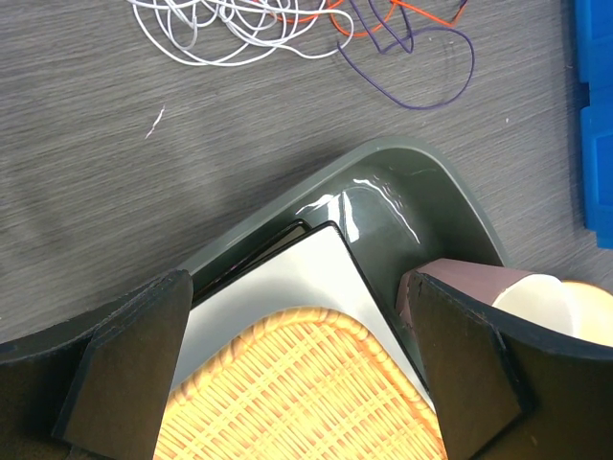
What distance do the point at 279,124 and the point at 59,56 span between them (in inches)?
5.76

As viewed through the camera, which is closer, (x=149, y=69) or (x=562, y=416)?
(x=562, y=416)

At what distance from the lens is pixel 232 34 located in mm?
266

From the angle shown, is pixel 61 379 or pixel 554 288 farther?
pixel 554 288

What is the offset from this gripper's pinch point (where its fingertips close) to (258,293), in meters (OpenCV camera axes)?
(-0.030, 0.023, 0.103)

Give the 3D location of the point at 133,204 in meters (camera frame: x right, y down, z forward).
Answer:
(-0.119, -0.019, 0.255)

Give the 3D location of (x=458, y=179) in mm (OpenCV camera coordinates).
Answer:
(107, -37, 265)

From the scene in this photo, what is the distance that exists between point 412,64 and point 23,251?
319mm

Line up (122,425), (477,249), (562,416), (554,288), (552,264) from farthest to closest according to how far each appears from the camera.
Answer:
1. (552,264)
2. (477,249)
3. (554,288)
4. (122,425)
5. (562,416)

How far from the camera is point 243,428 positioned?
0.754 ft

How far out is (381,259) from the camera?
0.316 metres

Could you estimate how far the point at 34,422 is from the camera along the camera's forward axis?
6.3 cm

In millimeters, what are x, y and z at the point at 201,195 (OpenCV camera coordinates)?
(-76, -26, 269)

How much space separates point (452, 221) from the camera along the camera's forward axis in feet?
0.956

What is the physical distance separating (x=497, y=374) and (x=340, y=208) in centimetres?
22.5

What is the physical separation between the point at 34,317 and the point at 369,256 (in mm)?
242

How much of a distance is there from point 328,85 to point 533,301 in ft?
0.690

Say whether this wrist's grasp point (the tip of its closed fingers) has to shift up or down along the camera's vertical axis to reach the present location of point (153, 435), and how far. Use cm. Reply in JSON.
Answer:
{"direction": "down", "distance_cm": 4.3}

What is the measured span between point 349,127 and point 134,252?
0.611 ft

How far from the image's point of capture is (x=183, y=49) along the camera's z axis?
250 millimetres

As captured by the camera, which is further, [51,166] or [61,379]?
[51,166]

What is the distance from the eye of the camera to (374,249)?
0.313 meters

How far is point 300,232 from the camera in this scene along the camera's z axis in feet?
0.876

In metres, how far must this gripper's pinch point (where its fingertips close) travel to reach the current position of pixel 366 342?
0.108

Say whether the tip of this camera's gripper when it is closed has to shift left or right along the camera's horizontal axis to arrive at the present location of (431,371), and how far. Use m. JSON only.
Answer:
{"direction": "right", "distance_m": 0.044}

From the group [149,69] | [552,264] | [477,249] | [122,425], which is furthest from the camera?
[552,264]

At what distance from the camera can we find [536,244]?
377mm
